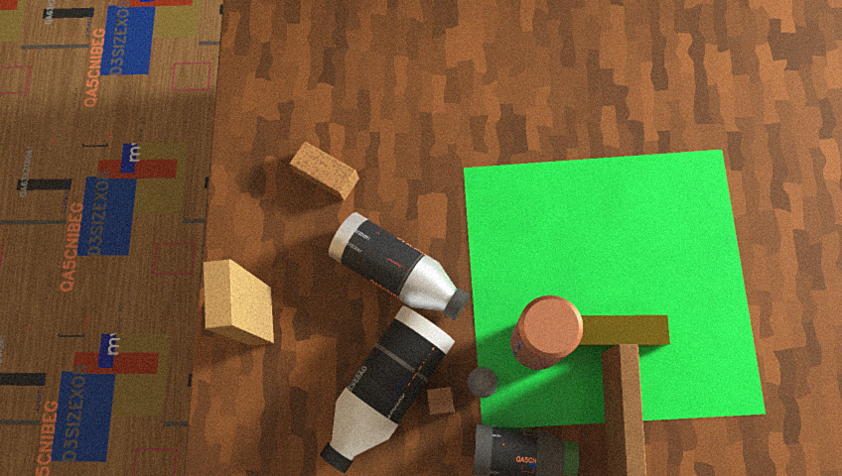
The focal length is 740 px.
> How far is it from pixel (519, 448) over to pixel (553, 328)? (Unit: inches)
Around 5.3 inches
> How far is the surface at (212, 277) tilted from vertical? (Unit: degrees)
Around 90 deg
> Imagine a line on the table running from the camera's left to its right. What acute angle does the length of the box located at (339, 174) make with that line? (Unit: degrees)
Around 31 deg
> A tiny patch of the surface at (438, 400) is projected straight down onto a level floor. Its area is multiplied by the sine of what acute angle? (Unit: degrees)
Around 90 deg
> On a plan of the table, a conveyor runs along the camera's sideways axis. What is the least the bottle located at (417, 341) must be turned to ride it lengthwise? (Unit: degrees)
Around 55 deg
